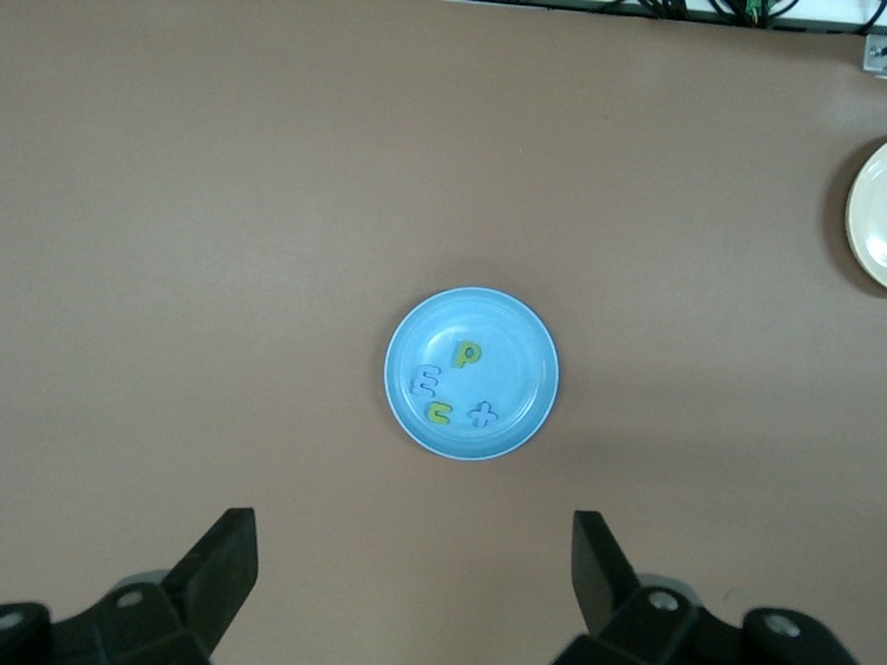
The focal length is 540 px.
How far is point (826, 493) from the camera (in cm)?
66.5
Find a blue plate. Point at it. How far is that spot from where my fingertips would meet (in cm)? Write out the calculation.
Where the fingertips would meet: at (414, 541), depth: about 16.4 cm
Blue plate: at (473, 356), depth: about 63.6 cm
Ahead = object depth - fingertip depth = 63.6 - 16.4 = 47.2 cm
Right of the fingertips: about 4.0 cm
Down from the fingertips: about -4.0 cm
Total distance = sqrt(ahead^2 + right^2 + down^2) = sqrt(47.2^2 + 4.0^2 + (-4.0)^2) = 47.5 cm
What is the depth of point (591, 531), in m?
0.135
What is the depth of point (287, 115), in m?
0.622
